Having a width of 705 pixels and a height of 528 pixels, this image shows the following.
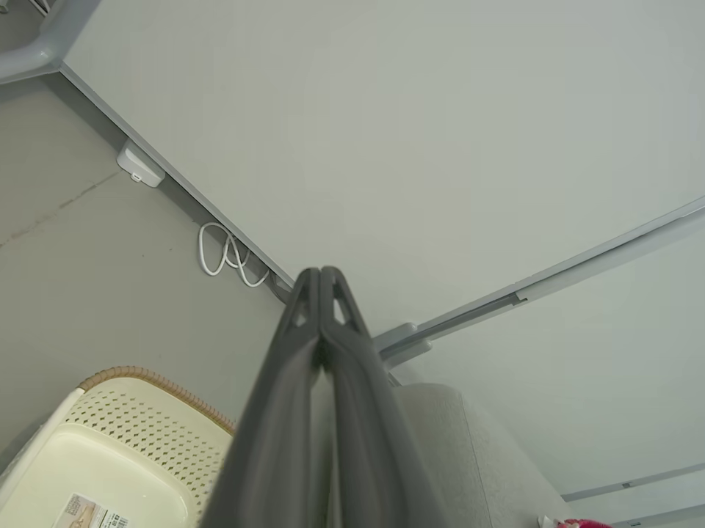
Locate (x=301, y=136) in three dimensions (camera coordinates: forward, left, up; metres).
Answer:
(0.663, 0.095, 0.242)

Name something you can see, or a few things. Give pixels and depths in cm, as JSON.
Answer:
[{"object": "basket", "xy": [109, 455], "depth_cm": 43.9}]

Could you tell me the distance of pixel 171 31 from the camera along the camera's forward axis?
1.836 feet

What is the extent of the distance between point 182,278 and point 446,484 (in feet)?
1.93

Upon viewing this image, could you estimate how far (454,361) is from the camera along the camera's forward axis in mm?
1039

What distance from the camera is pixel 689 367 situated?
99.1 centimetres

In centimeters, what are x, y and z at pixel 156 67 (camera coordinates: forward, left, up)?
(59.4, 34.7, 34.9)

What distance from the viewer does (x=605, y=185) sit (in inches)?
27.78

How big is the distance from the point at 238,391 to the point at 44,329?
0.34 meters

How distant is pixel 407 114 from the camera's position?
63.7 cm

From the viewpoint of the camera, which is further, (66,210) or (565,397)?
(565,397)

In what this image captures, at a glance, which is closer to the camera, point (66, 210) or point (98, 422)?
point (98, 422)

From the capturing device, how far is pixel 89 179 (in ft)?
2.02

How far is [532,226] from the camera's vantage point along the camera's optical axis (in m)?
0.77

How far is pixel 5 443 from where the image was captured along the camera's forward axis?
0.37m

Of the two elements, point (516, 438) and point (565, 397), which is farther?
point (516, 438)

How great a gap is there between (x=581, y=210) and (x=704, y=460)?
1242mm

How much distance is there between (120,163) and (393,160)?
552 mm
